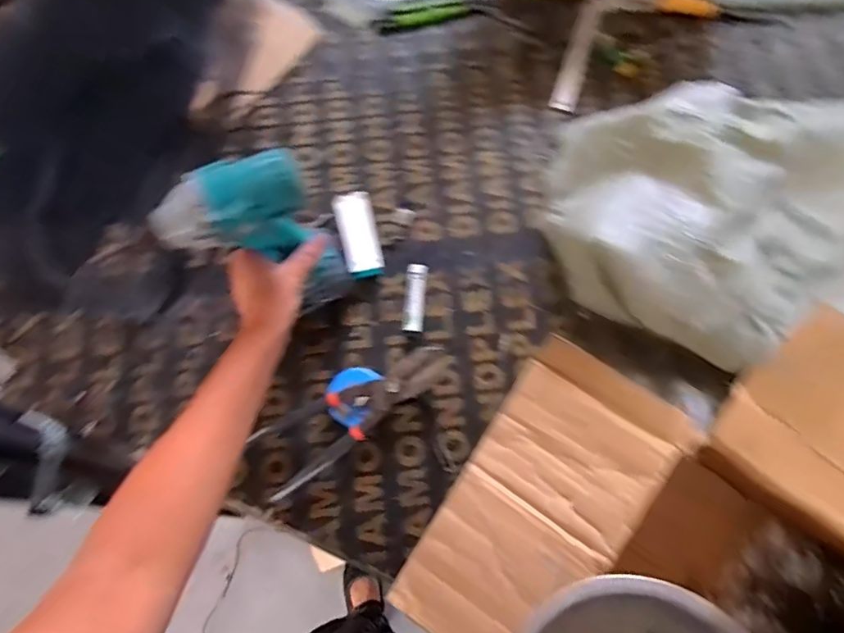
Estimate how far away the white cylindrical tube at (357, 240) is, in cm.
66.5
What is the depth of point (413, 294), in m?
0.637
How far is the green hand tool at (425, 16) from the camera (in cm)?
80.2
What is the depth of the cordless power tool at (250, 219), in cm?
52.6
